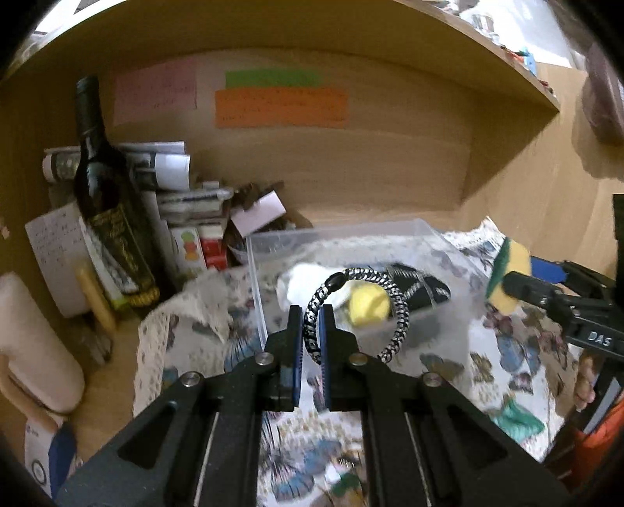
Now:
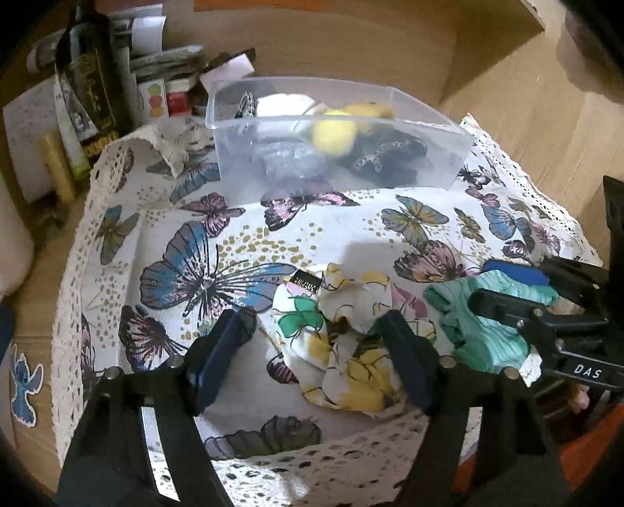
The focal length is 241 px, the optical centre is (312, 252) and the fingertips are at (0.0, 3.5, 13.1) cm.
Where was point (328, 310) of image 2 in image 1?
[362, 475]
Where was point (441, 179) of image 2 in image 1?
[461, 319]
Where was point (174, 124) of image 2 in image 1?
[214, 285]
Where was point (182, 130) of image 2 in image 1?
[223, 293]
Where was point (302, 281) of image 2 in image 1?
[344, 461]
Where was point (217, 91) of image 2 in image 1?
[251, 242]
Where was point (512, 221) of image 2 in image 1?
[521, 350]
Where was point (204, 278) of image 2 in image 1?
[271, 453]
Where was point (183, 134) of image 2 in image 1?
[225, 298]
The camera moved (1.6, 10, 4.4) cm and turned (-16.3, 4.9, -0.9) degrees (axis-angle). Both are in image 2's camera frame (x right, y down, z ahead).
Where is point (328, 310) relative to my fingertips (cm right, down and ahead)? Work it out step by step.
Match in image 1: (362, 475)
Lens distortion: too large to triangulate
Depth by eye ≈ 11.3 cm
Right of the camera = (x - centre x) × depth / focal length = (328 - 312) × 11.3 / 241 = 0.8 cm
Down from the camera = (y - centre y) × depth / focal length = (310 - 252) × 11.3 / 241 = 2.7 cm
Offset = (right, down, depth) - fingertips = (0.8, 2.7, 11.3) - (0.0, 3.5, 13.1) = (0.8, -0.8, -1.8) cm
Between the fingers? maybe
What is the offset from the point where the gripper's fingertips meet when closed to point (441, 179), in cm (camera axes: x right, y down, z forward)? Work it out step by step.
Match in image 1: (461, 319)
Lens distortion: too large to triangulate
Depth by eye ≈ 23.6 cm
Right of the camera ≈ 14.7 cm
Down from the camera ≈ -8.3 cm
Offset = (right, down, depth) - fingertips = (14.7, -8.3, 23.6) - (0.0, 3.5, 13.1) = (14.7, -11.8, 10.5) cm
Between the fingers? no
